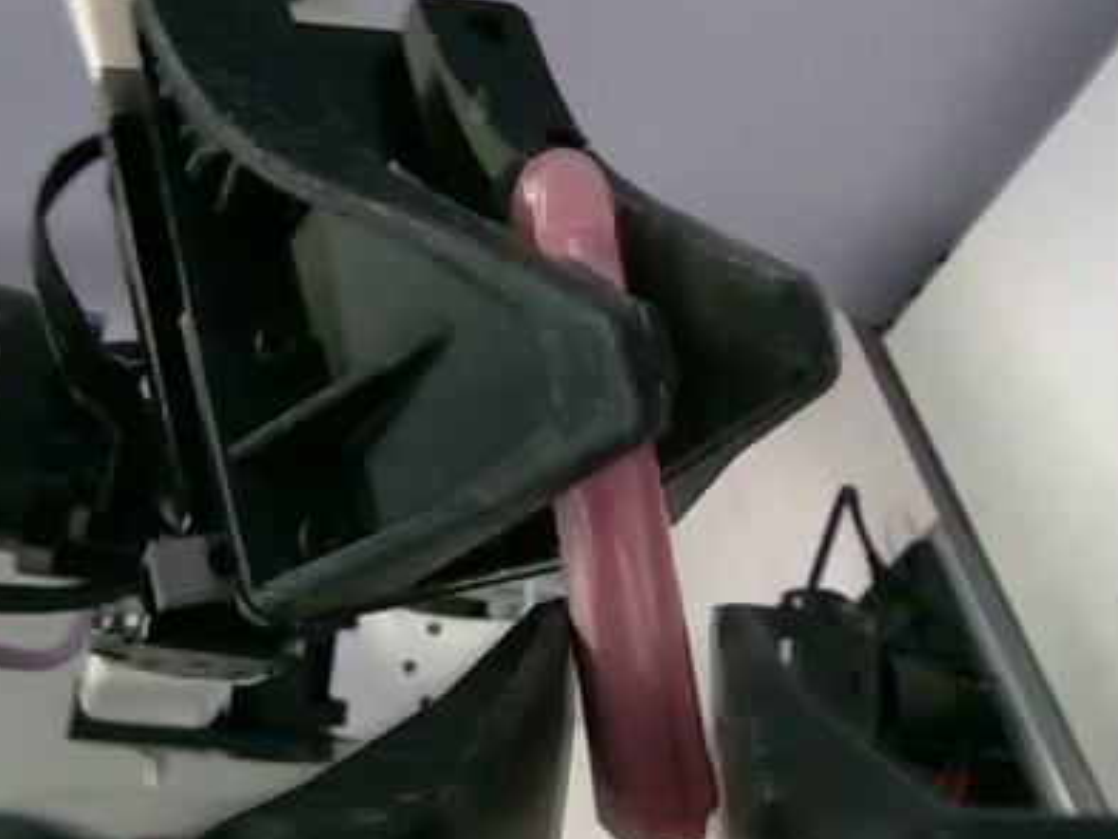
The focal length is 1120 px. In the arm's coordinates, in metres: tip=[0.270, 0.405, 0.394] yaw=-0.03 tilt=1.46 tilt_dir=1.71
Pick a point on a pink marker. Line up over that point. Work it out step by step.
Pink marker: pixel (644, 723)
Going straight down, the gripper lands: right of the picture
Gap right in the picture ≈ 0.015 m, after correcting for the viewing angle (in raw pixels, the point is left of the landing spot)
Gap up in the picture ≈ -0.019 m
Picture right, in the arm's axes = (cos(yaw), sin(yaw)) = (cos(-0.03), sin(-0.03)) = (1.000, -0.030)
Picture up, in the arm's axes = (-sin(yaw), cos(yaw)) = (0.030, 1.000)
Move = gap right × picture right + gap up × picture up = 0.015 × (1.000, -0.030) + (-0.019) × (0.030, 1.000) = (0.014, -0.019) m
New position = tip + move = (0.270, 0.405) + (0.014, -0.019) = (0.284, 0.386) m
Distance to move = √(0.014² + (-0.019)²) = 0.024 m
Lined up before the move (within 0.02 m)? 0.024 ≥ 0.02, so no
